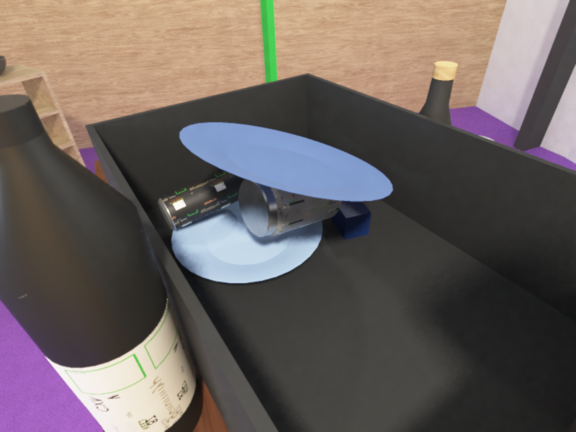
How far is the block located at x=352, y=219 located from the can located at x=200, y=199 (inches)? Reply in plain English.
I'd say 9.0 inches.

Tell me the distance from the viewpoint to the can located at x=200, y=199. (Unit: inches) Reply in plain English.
Estimated at 20.9 inches.

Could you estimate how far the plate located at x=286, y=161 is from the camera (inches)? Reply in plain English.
The depth is 18.1 inches.

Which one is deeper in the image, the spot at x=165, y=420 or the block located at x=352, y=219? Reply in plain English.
The block located at x=352, y=219 is farther.

